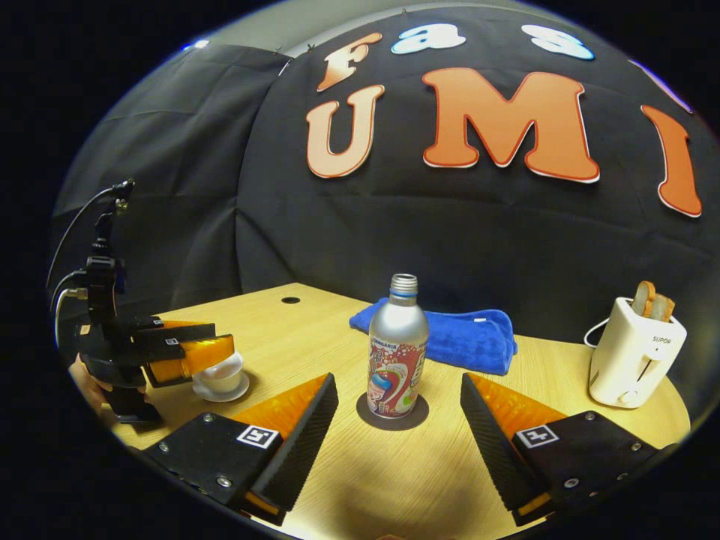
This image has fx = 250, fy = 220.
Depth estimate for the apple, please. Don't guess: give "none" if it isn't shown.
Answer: none
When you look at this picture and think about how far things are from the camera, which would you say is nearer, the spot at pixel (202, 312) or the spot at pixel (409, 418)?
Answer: The spot at pixel (409, 418)
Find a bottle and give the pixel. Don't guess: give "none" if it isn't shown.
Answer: (397, 349)
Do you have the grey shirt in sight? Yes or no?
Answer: No
